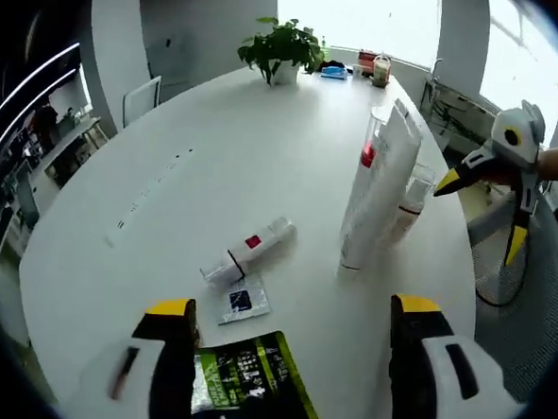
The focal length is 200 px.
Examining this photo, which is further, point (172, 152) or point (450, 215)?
point (172, 152)

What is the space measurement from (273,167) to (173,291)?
26.0 centimetres

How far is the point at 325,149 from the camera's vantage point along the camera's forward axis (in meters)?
0.386

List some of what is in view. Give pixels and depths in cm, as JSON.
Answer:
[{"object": "small grey packet", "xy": [245, 301], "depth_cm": 20.2}, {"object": "red-collared bottle", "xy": [368, 156], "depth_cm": 15.4}, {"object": "round white table", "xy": [172, 170], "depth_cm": 37.5}, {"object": "smaller bottle", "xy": [413, 199], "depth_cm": 16.0}, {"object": "red label", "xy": [252, 242], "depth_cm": 22.0}, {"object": "potted plant", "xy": [282, 49], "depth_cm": 59.2}]

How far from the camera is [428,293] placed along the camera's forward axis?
0.599 ft

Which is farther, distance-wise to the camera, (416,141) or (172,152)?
(172,152)

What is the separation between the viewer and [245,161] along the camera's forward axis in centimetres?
37.3

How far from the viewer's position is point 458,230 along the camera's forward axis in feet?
0.769

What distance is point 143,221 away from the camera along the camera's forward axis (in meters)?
0.287

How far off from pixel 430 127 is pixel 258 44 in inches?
70.68

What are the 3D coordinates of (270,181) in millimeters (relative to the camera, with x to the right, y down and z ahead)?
(-14, -47, 330)

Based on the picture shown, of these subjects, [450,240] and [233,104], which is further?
[233,104]

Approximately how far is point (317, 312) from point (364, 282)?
6.7cm

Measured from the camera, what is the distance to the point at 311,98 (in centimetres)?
61.2

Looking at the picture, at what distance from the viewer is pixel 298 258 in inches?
9.29

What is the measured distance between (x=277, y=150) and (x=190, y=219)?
0.707 ft

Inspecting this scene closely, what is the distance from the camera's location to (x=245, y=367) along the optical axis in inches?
6.00

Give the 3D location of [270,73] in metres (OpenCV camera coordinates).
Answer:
(-0.042, -0.566, 0.691)
